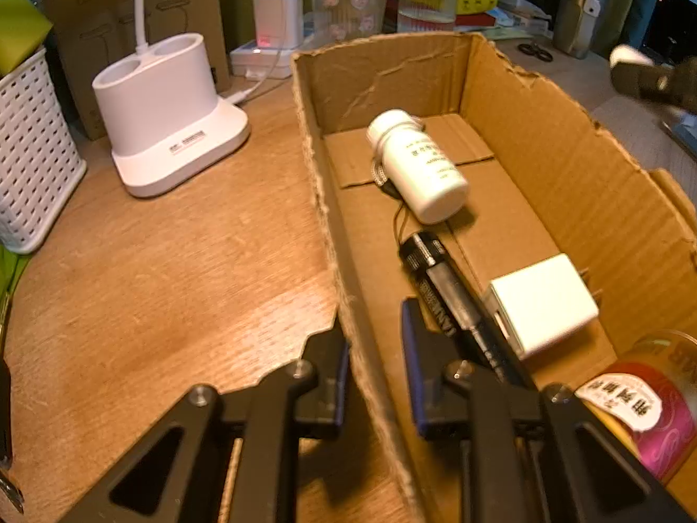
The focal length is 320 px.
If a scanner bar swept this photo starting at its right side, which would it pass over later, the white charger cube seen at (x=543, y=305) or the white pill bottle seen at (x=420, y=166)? the white pill bottle
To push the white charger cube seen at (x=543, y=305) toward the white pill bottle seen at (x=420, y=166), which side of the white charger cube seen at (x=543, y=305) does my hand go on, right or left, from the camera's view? right
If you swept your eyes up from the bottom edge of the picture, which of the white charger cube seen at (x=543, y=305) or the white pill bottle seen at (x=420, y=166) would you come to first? the white charger cube
